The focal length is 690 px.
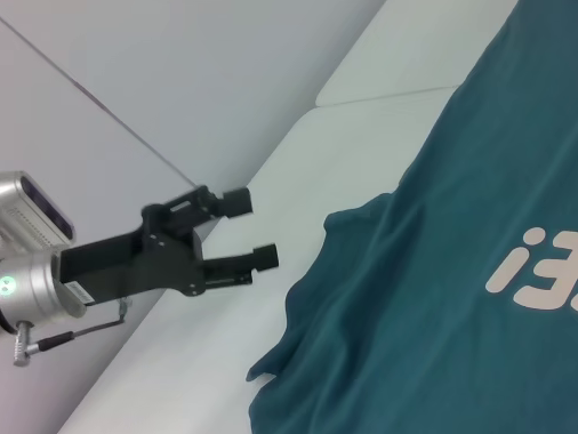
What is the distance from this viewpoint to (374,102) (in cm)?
74.5

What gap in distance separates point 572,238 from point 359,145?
0.325 meters

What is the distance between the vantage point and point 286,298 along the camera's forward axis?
1.911ft

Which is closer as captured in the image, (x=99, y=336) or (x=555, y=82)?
(x=555, y=82)

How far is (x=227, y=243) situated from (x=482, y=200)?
371mm

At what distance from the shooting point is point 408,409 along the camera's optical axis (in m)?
0.407

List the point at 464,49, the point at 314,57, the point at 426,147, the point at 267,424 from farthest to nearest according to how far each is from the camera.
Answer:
the point at 314,57 > the point at 464,49 > the point at 426,147 > the point at 267,424

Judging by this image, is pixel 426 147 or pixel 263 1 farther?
pixel 263 1

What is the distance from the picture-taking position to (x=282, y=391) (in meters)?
0.497

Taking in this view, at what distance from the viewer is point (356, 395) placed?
44.6cm

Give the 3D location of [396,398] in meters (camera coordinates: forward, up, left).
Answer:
(0.420, -0.110, -0.066)

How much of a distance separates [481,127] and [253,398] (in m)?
0.282

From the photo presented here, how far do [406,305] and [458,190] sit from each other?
0.103 metres

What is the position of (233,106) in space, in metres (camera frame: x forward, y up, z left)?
(0.892, 0.142, 0.071)

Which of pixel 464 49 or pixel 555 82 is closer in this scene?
pixel 555 82

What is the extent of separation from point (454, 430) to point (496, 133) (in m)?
0.247

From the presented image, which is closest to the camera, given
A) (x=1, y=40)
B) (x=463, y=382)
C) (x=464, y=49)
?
(x=463, y=382)

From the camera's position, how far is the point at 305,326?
1.781 ft

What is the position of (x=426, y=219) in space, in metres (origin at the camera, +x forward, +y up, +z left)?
(0.517, -0.002, -0.103)

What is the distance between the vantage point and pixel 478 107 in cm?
57.0

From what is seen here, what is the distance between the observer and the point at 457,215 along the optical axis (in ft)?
1.624

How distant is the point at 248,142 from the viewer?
0.910m

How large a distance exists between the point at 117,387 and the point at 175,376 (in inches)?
4.68
